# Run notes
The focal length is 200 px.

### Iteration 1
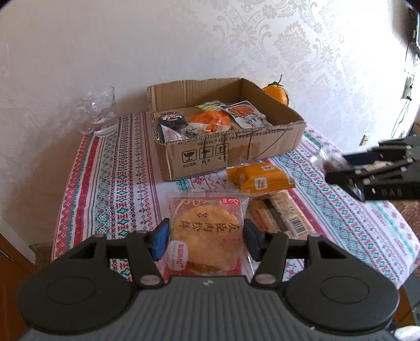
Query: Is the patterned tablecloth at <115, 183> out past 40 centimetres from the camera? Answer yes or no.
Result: no
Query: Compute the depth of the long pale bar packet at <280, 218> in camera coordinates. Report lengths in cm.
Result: Roughly 21.7 centimetres.
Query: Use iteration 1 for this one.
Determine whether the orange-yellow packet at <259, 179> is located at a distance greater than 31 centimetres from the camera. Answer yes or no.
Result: no
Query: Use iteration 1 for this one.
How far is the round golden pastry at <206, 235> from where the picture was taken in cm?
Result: Depth: 12.9 centimetres.

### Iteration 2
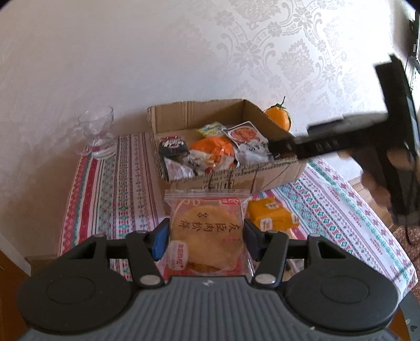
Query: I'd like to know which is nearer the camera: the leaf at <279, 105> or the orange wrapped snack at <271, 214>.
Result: The orange wrapped snack is closer.
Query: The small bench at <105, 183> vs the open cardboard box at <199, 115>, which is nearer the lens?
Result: Pretty sure it's the small bench.
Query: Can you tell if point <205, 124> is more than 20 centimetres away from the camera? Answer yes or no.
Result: yes

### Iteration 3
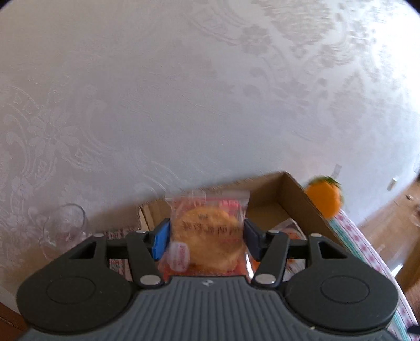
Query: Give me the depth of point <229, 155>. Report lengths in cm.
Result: Point <229, 155> sits about 29.0 centimetres away.
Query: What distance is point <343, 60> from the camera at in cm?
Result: I'd estimate 23.9 centimetres.
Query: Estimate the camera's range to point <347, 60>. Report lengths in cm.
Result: It's roughly 23.9 centimetres from the lens.
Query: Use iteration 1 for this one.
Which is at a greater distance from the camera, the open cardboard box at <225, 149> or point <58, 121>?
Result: Point <58, 121> is further away.

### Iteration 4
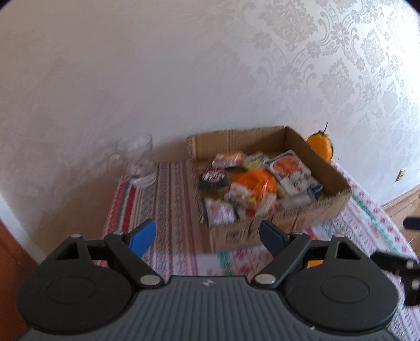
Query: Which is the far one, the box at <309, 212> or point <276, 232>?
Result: The box at <309, 212> is farther.
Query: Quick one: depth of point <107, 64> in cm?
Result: The camera is 31.4 centimetres from point <107, 64>.
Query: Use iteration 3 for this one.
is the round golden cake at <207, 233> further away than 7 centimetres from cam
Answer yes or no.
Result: yes
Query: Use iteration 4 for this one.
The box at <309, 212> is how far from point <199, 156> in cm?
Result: Around 27.5 centimetres.
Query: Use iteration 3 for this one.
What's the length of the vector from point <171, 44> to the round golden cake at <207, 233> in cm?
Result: My estimate is 19.5 centimetres.
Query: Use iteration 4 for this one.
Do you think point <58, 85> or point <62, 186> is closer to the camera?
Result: Point <58, 85> is nearer the lens.
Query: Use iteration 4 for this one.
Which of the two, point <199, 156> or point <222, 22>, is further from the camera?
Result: Point <199, 156>.
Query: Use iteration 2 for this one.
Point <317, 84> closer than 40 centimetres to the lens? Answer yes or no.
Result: no
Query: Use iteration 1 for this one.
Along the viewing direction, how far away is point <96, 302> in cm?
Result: Somewhere near 4.3 centimetres.
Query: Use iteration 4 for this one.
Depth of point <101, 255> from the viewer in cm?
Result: Its depth is about 8.4 centimetres.
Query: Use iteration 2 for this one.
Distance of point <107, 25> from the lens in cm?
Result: Point <107, 25> sits about 26.6 centimetres away.
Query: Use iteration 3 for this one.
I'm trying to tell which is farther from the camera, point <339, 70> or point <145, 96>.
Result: Point <339, 70>, it's more distant.
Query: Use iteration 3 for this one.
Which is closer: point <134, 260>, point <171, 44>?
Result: Pretty sure it's point <134, 260>.
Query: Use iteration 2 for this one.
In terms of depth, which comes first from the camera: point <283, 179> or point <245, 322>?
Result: point <245, 322>
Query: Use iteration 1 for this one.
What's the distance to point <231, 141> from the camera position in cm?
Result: Roughly 26.9 centimetres from the viewpoint.
